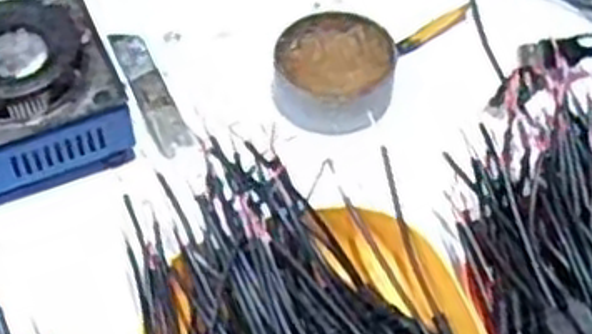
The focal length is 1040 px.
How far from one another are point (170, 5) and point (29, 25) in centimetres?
10.8

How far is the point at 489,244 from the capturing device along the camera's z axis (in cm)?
45.6

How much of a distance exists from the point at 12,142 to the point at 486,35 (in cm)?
26.3

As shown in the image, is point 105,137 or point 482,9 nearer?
point 105,137

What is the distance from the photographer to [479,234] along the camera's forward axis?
46.0 centimetres

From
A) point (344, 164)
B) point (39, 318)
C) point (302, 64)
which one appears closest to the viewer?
point (39, 318)

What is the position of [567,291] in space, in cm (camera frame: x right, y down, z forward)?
(11.1, 5.1, 43.8)

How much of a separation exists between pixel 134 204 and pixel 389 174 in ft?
0.388

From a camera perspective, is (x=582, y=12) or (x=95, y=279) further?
(x=582, y=12)

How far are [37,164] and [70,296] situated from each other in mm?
90

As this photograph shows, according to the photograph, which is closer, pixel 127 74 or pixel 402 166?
pixel 402 166

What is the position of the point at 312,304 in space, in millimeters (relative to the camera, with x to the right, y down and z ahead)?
(7, 59, 447)

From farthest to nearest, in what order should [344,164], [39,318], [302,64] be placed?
1. [302,64]
2. [344,164]
3. [39,318]

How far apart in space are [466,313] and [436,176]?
65mm

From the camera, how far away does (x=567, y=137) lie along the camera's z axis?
0.481m

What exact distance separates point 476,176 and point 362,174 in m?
0.050

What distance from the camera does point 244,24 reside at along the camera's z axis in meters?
0.591

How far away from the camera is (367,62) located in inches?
21.45

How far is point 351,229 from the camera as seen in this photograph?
479 mm

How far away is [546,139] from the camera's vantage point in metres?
0.479

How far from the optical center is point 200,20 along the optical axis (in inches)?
23.38

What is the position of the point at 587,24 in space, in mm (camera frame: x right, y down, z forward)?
(156, -76, 577)

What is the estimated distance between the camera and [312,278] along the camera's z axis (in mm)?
456
